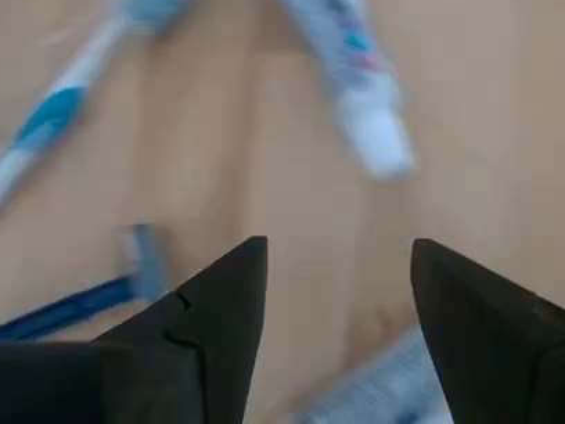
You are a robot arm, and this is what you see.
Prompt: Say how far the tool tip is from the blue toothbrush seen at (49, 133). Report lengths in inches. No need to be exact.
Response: I estimate 6 in.

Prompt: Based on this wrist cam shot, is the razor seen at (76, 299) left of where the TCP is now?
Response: Yep

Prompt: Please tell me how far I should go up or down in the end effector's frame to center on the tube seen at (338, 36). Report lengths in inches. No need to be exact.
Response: It's 2 in up in the gripper's frame.

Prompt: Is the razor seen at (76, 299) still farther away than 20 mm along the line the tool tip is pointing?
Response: Yep

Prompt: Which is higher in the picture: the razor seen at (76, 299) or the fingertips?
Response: The fingertips are higher in the picture.

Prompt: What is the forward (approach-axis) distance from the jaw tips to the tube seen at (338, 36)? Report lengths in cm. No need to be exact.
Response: About 6 cm, forward only.

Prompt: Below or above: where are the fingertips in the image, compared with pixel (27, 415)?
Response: The fingertips appear above pixel (27, 415) in the image.

